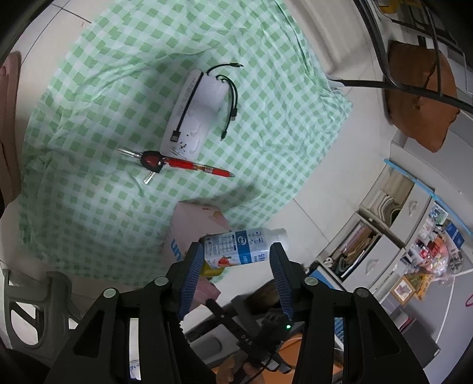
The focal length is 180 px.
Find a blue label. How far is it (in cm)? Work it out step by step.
Position in the image: (242, 239)
Endpoints: (240, 231), (245, 263)
Span in pixels = sqrt((245 - 240)^2 + (263 - 231)^2) = 32 px
Real span: about 5.2 cm
Distance from the camera = focal length * real span / span in pixels = 180 * 5.2 / 32 = 29.2 cm
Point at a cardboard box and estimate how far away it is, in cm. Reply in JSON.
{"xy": [192, 221], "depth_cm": 31.2}
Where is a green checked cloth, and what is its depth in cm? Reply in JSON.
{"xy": [91, 219], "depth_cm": 27.0}
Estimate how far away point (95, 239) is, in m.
0.293
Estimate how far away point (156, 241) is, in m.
0.374
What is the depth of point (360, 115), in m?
0.549
